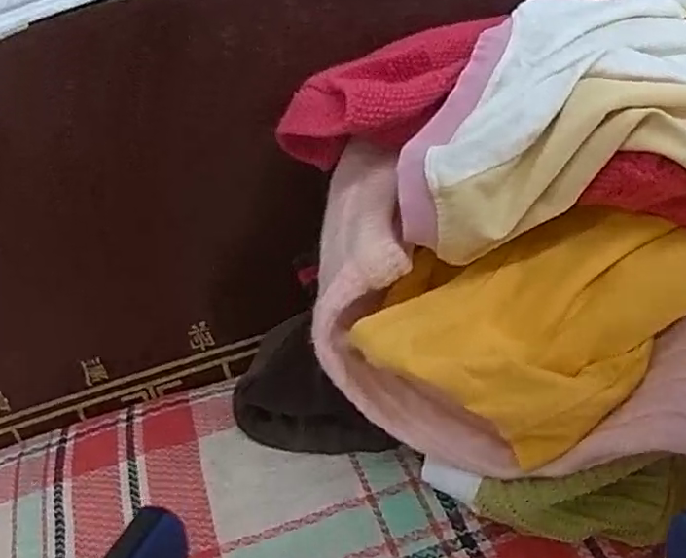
Depth of the dark brown headboard at (11,203) from the viewer (inches)? Number only.

11.7

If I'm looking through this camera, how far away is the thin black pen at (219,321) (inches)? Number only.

Not in view

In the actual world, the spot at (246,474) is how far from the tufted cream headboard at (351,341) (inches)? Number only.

Not visible

